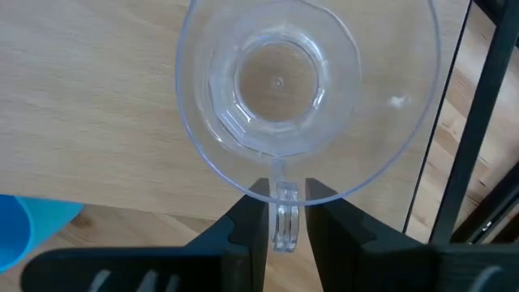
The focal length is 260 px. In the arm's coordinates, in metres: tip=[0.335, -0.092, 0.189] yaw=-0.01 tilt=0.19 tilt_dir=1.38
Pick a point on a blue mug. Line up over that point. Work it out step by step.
Blue mug: at (33, 217)
Where the gripper would land: (290, 191)
Error right in the image ≈ -0.196 m
Error up in the image ≈ -0.057 m
Image right, in the arm's axes = (cos(yaw), sin(yaw)) = (cos(-0.01), sin(-0.01)) = (1.000, -0.010)
Image up, in the arm's axes = (-sin(yaw), cos(yaw)) = (0.010, 1.000)
Move = error right × image right + error up × image up = -0.196 × (1.000, -0.010) + (-0.057) × (0.010, 1.000) = (-0.197, -0.055) m
Goal = tip + move = (0.335, -0.092) + (-0.197, -0.055) = (0.138, -0.147) m
Distance to move = √((-0.197)² + (-0.055)²) = 0.205 m
Lined up to begin with (within 0.02 m)? 0.205 ≥ 0.02, so no
